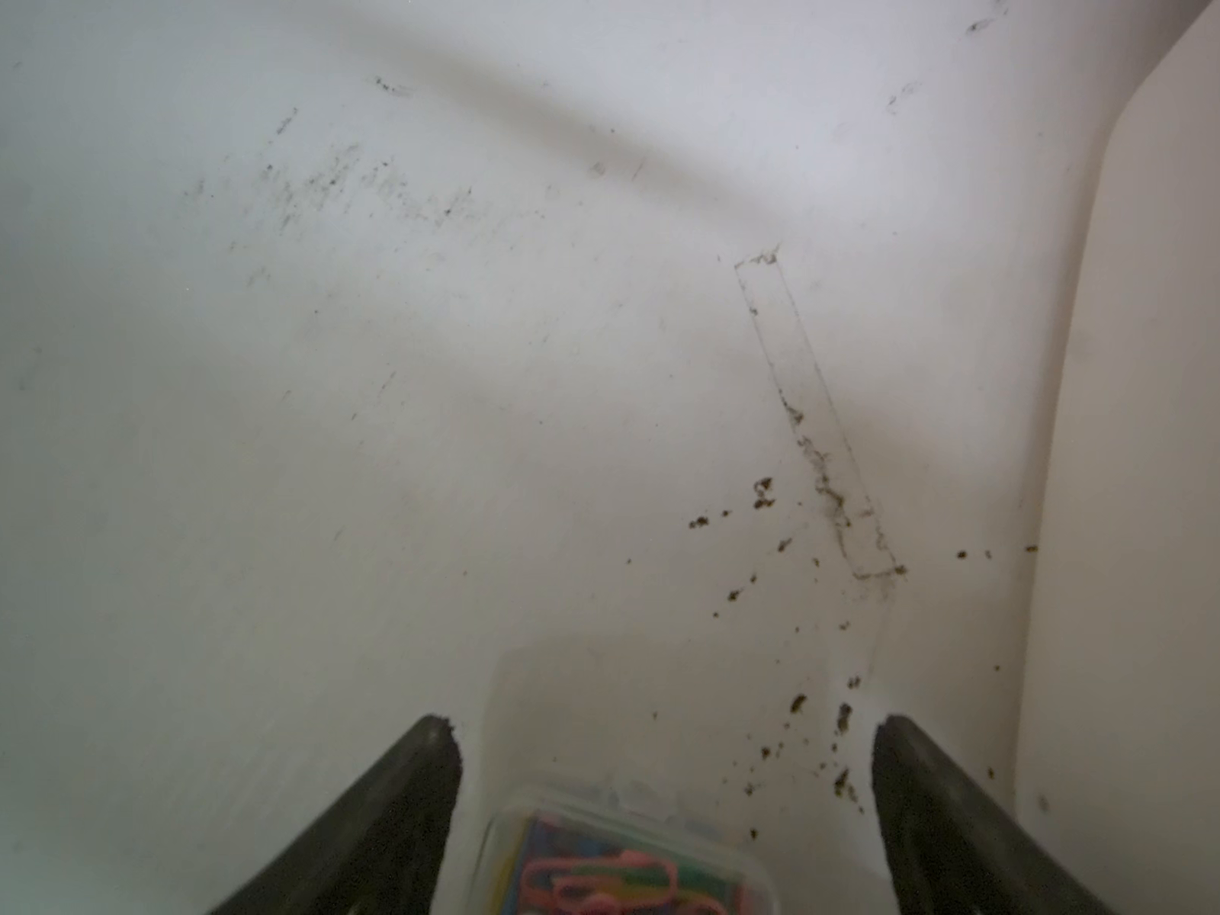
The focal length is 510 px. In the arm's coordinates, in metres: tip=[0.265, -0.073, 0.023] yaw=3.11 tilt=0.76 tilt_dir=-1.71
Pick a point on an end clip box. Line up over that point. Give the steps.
End clip box: at (627, 862)
Spot straight below the gripper: (661, 726)
Offset right in the picture ≈ -0.006 m
Offset up in the picture ≈ -0.023 m
Picture right, in the arm's axes = (cos(yaw), sin(yaw)) = (cos(3.11), sin(3.11)) = (-1.000, 0.032)
Picture up, in the arm's axes = (-sin(yaw), cos(yaw)) = (-0.032, -1.000)
Move = offset right · picture right + offset up · picture up = -0.006 · (-1.000, 0.032) + (-0.023) · (-0.032, -1.000) = (0.007, 0.023) m
Target = tip + move = (0.265, -0.073) + (0.007, 0.023) = (0.272, -0.050) m
Length of the move = √(0.007² + 0.023²) = 0.024 m
Lined up to begin with (within 0.02 m)? 0.024 ≥ 0.02, so no
